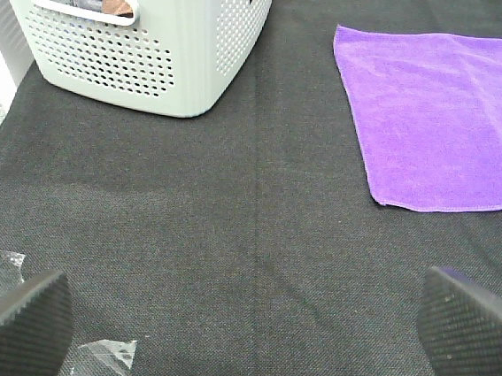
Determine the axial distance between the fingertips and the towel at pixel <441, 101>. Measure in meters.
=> 0.389
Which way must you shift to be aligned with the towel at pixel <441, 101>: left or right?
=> right
